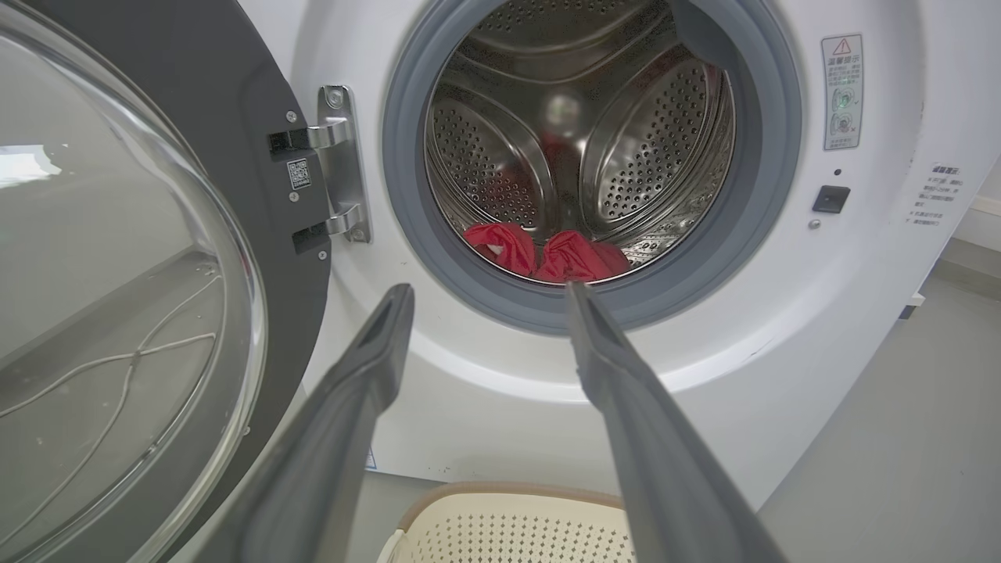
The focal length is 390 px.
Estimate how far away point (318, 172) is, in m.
0.307
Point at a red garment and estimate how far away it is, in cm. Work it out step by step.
Pixel: (498, 239)
Edge pixels: (474, 225), (535, 260)
Size in the image = √((535 − 474)² + (260 − 225)²) = 70 px
Real size ≈ 10.3 cm
Depth = focal length × real size ÷ size in the image = 390 × 10.3 ÷ 70 = 57.4 cm
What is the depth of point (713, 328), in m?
0.390
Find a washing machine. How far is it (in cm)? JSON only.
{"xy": [266, 149], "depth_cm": 26.5}
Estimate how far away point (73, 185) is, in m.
0.187
